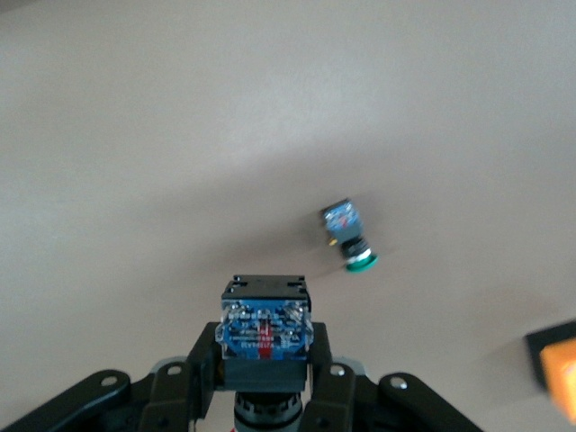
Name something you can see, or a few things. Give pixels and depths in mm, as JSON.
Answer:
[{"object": "green-capped button", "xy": [347, 236], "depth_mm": 378}, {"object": "red button", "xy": [265, 335], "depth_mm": 132}, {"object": "orange box", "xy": [556, 360], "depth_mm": 393}]

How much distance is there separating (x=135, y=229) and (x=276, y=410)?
32.6 cm

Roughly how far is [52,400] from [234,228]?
1.005ft

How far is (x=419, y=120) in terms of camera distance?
1.251ft

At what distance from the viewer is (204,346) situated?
13.6 cm

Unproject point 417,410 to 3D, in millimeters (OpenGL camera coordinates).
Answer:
(35, -54, -96)

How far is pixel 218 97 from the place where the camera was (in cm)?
37.5

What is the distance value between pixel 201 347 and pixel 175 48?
336mm

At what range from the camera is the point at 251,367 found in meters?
0.132

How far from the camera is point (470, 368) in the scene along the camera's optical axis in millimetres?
444

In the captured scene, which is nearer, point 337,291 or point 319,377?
point 319,377

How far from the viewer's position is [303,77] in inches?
14.62

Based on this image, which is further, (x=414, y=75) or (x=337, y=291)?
(x=337, y=291)

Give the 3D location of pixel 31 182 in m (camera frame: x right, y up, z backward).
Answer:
(-0.293, 0.040, -0.391)

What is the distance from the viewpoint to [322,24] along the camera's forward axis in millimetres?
361

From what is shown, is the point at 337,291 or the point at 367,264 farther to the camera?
the point at 337,291

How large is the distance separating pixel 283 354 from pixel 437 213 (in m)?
0.327

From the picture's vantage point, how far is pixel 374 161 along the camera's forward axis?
1.280 ft
